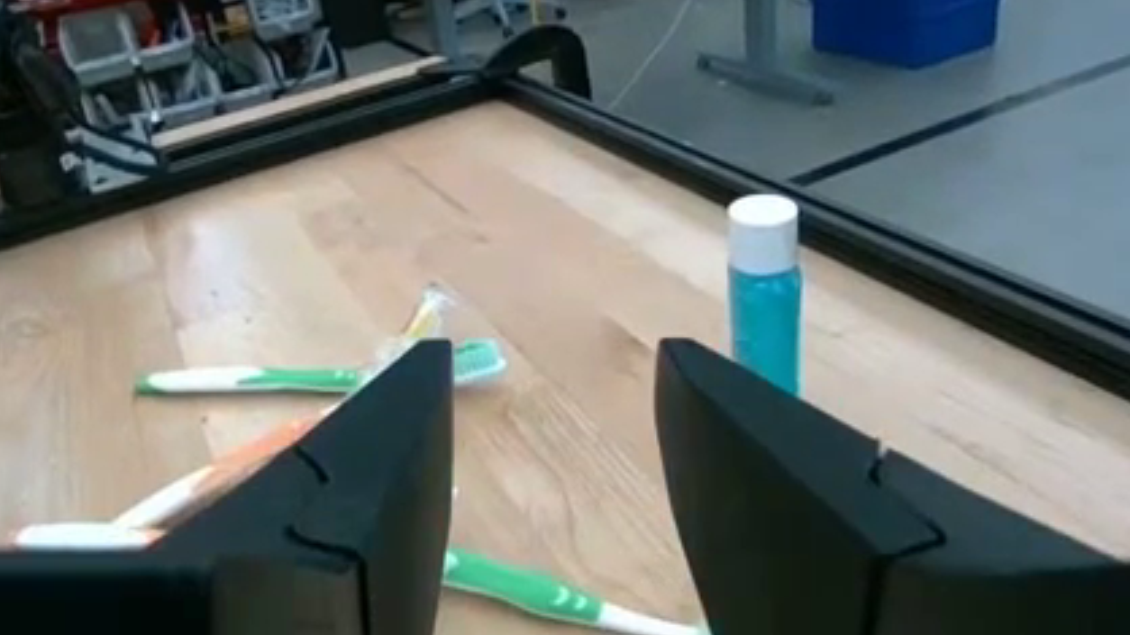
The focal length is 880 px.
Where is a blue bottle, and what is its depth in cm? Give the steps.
Location: (763, 214)
Edges: (728, 294), (801, 294)
Apparent span = 801 - 728 = 73 px
Actual span ≈ 2.4 cm
Distance from the camera = focal length * actual span / apparent span = 880 * 2.4 / 73 = 28.9 cm
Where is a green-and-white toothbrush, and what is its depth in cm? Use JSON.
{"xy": [479, 366], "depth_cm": 37.4}
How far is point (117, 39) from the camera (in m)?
2.14
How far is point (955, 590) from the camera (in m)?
0.05
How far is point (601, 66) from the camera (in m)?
3.65
